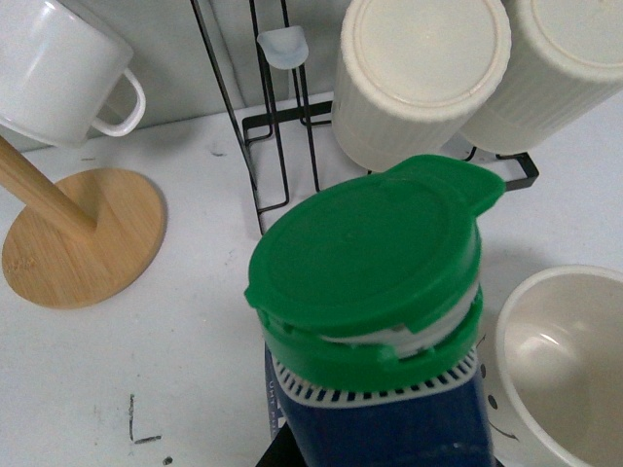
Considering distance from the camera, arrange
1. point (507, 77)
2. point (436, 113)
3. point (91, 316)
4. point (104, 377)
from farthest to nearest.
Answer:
point (91, 316) > point (104, 377) > point (507, 77) > point (436, 113)

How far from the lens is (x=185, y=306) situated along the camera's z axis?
10.97 inches

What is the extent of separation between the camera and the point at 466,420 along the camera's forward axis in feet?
0.201

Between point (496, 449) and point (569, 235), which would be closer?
point (496, 449)

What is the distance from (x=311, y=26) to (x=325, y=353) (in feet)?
0.898

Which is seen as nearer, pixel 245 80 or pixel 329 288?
pixel 329 288

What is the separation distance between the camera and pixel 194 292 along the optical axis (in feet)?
0.932

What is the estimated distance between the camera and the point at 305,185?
0.319 m

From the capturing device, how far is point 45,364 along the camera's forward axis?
0.870 feet

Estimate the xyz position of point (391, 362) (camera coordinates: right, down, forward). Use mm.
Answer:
(13, 19, 61)

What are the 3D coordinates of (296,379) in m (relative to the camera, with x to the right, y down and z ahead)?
(-0.003, 0.025, 0.068)

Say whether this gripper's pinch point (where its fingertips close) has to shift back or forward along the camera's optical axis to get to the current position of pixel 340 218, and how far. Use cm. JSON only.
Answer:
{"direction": "back", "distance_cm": 2.6}

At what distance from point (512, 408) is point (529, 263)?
15.1 centimetres

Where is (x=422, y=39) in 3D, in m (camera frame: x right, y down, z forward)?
(0.048, -0.086, 0.166)

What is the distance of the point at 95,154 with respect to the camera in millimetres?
355

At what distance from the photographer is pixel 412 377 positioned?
62mm

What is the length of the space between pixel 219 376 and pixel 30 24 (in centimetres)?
21.7

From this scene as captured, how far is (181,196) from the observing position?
0.326 meters

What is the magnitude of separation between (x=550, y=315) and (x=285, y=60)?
20.3 cm

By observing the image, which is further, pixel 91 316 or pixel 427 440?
pixel 91 316

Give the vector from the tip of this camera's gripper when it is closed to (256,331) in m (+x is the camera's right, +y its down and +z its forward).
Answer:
(-0.047, 0.042, 0.165)

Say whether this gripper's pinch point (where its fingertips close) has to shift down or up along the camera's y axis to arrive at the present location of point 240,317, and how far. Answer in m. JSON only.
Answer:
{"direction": "down", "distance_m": 0.033}

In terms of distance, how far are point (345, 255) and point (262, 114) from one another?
0.311 meters

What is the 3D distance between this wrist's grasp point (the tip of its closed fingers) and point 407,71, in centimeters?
11.8

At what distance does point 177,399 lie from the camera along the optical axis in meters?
0.248

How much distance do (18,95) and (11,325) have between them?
0.178m

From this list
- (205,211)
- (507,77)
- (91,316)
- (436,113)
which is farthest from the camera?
(205,211)
